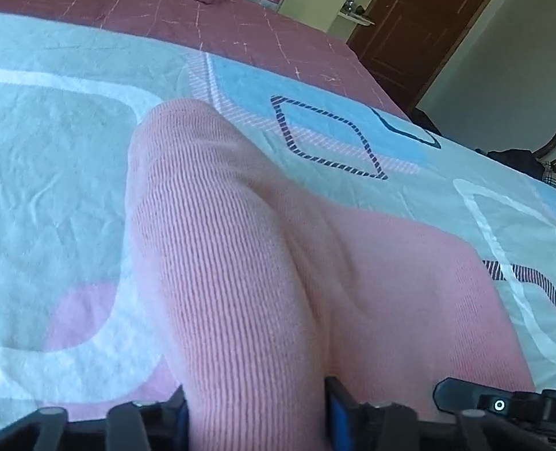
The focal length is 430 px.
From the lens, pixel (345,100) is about 0.502 meters away.
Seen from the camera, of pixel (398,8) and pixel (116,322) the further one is pixel (398,8).
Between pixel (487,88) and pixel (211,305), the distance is 3.321 meters.
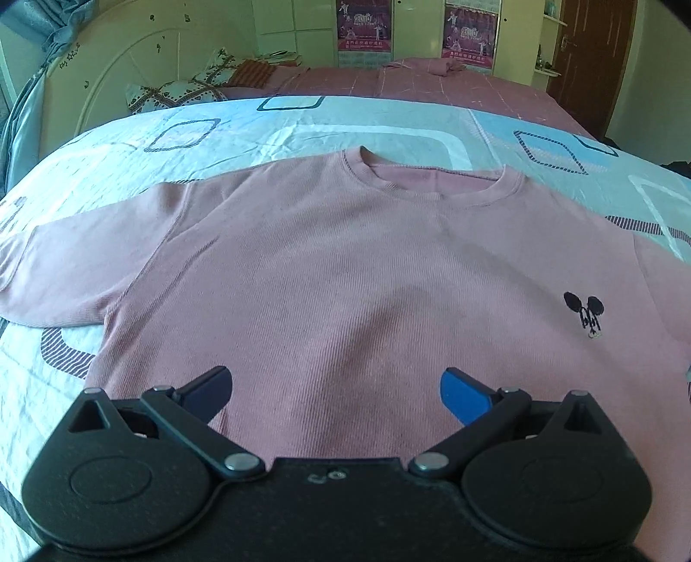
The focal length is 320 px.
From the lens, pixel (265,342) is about 0.203 meters away.
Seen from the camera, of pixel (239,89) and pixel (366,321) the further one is pixel (239,89).
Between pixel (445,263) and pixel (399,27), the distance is 2.343 meters.
